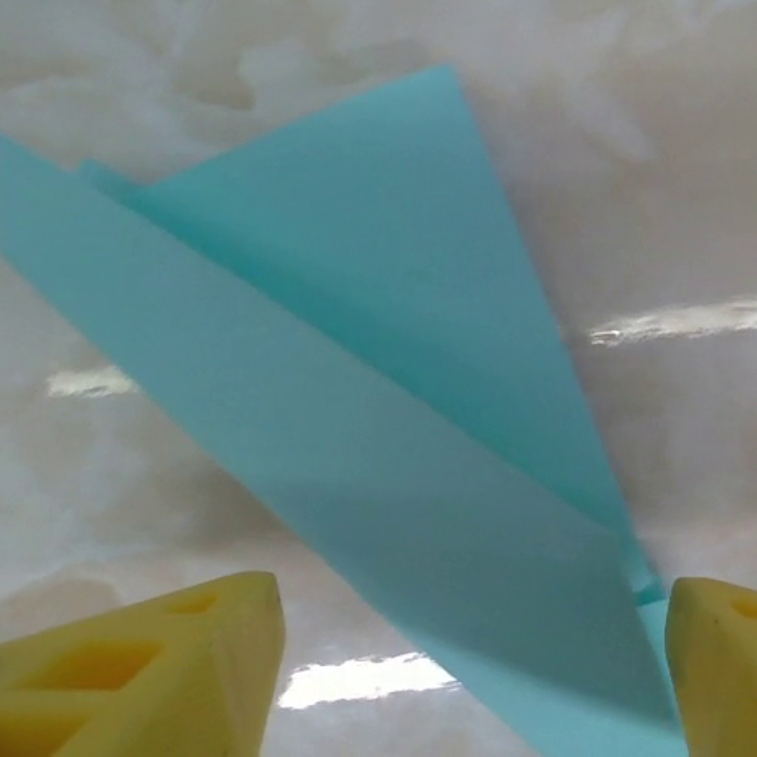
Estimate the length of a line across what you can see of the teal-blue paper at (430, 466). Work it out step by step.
Physical size ≈ 13.1 cm
Opposite edges: (124, 181), (665, 685)
Apparent size = √((665 − 124)² + (685 − 181)²) = 739 px
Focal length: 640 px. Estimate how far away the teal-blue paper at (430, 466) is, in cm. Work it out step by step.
Depth = focal length × physical size / apparent size = 640 × 13.1 / 739 = 11.3 cm
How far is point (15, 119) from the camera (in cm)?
10.7
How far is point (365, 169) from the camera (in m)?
0.108
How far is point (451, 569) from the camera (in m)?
0.112
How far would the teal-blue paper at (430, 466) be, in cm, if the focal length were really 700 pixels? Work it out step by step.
Depth = focal length × physical size / apparent size = 700 × 13.1 / 739 = 12.4 cm
